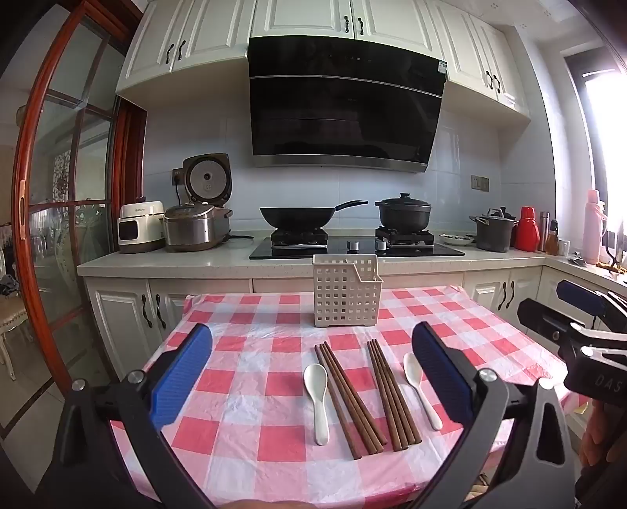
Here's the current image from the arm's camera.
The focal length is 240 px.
Prompt: How far apart are the white perforated utensil basket at <347, 291> and the red-and-white checked tablecloth at <243, 439> in real space, point to point? (in millimetres) No need to be exact.
Response: 346

Prompt: Note to self: check how much farther the wok at <298, 217> is from the camera than the kitchen counter at <176, 264>. (in millimetres) No need to be exact.
Response: 166

Prompt: For this photo, is the black pot at <404, 213> or the red-and-white checked tablecloth at <243, 439> closer to the camera?
Response: red-and-white checked tablecloth

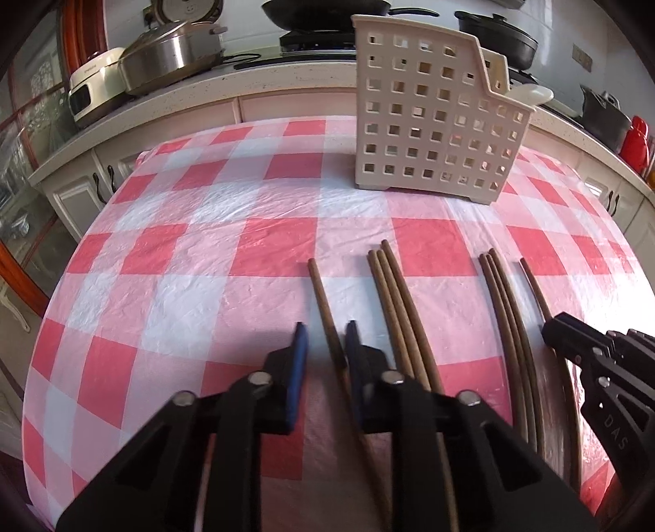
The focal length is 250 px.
Prompt: How far apart are the checked tablecloth at <184, 254> and the kitchen counter at <246, 78> in real space, point to point? (in millimetres) No need to be exact.
Response: 282

Prompt: Note to self: check how much farther the kitchen counter at <246, 78> is from the camera than the checked tablecloth at <184, 254>. (in millimetres) No need to be exact.
Response: 102

Prompt: For this photo, is the spot at <156, 370> or the spot at <416, 450> closer to the camera?
Response: spot at <416, 450>

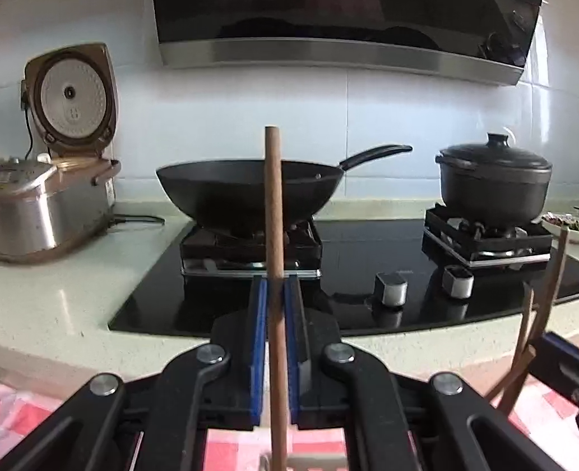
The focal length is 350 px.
Prompt: How far apart are the lidded pot at <493, 181> and the pale counter at <14, 297> in real space, point to point? (in millimetres) No need to be exact.
Response: 772

Prompt: For this photo, is the lidded pot at <493, 181> or the pale counter at <14, 297> closer to the camera?
Response: pale counter

